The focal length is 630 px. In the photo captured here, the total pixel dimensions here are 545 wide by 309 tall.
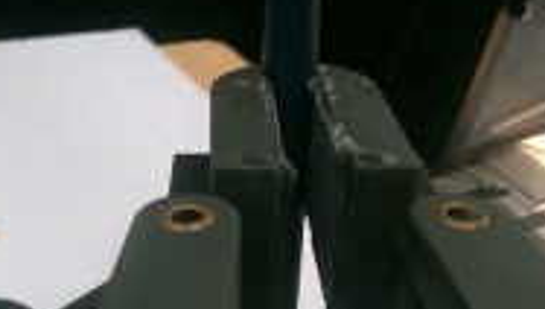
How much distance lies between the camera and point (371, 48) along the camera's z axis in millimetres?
1527

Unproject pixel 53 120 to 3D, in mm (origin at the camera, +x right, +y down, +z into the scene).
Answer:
(-177, -27, 505)

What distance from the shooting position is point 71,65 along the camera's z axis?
58.6 cm

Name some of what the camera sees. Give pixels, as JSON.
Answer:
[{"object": "pencil", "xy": [292, 16]}]

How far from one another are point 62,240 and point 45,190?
5.2 centimetres

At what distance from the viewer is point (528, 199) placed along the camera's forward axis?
179.0 cm

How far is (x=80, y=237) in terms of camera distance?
40.3cm

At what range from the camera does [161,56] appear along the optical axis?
0.635 m

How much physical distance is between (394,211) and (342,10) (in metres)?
1.523

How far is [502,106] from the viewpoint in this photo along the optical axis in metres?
1.770

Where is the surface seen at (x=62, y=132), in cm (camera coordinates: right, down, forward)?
(-16.6, -1.7, 49.4)

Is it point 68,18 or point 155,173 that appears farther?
point 68,18

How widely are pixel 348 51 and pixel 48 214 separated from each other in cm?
124.9

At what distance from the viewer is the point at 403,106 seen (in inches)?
61.91

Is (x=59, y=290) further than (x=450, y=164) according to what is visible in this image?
No

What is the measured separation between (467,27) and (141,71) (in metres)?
1.043

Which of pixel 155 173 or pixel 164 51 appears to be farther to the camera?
pixel 164 51

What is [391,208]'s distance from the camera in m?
0.080
